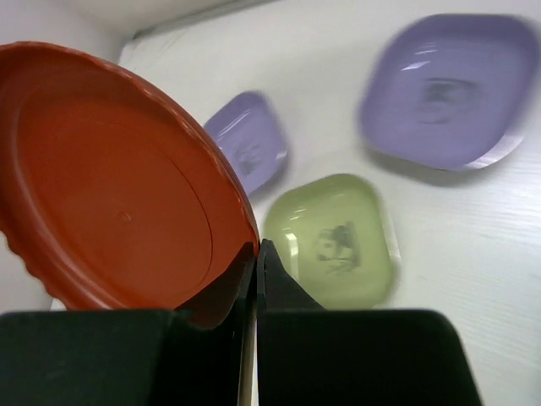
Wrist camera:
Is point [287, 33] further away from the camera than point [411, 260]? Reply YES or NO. YES
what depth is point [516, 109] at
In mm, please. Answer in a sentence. As far as I can tell, point [516, 109] is 284 millimeters from the camera.
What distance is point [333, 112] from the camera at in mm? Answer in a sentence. The distance from the camera to point [333, 112] comes out to 401 millimeters.
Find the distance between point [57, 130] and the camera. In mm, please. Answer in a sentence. The distance between the lens and point [57, 130] is 168 millimeters.
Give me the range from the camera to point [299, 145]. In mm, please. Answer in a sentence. Point [299, 145] sits 421 millimeters from the camera.
